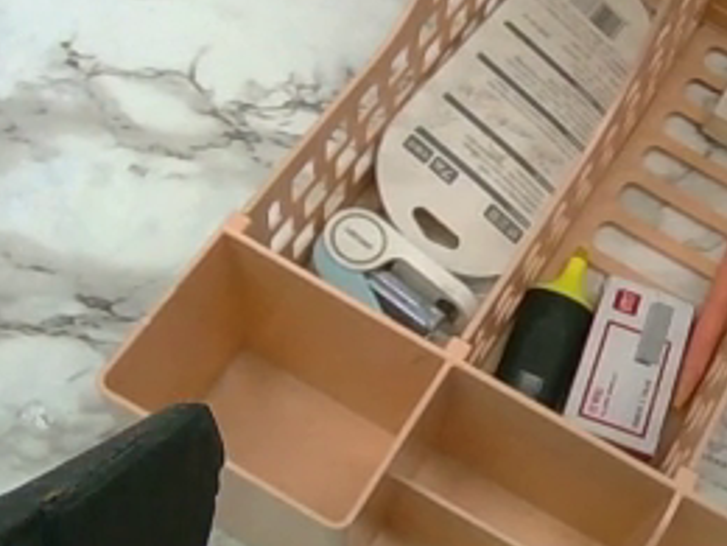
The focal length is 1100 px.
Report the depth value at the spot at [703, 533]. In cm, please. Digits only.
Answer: 33.1
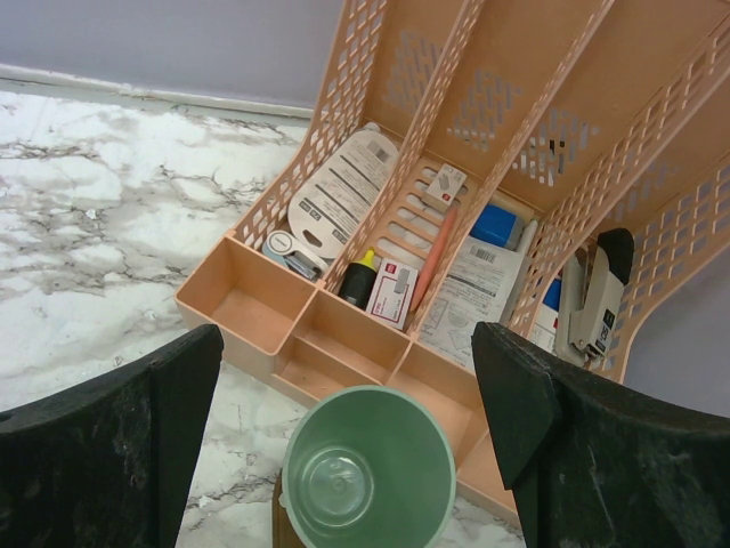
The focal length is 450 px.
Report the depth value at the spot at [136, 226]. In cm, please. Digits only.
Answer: 42.5
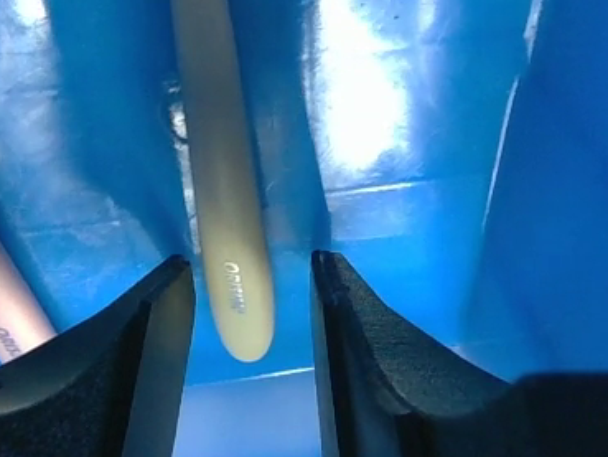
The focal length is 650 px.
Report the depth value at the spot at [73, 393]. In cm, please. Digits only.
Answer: 7.2
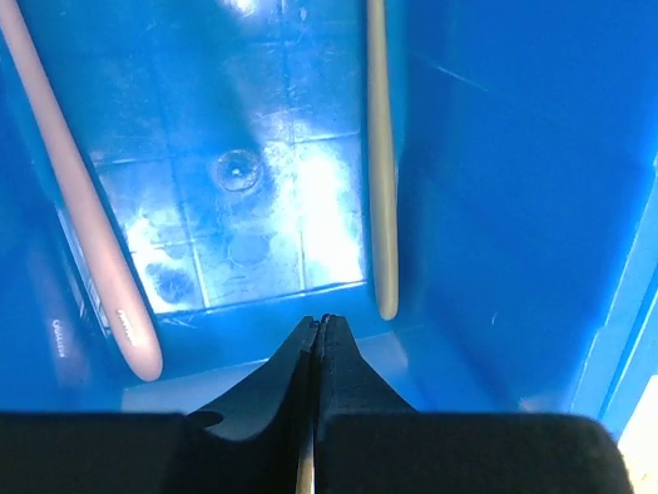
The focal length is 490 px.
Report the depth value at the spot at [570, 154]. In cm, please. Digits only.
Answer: 10.0
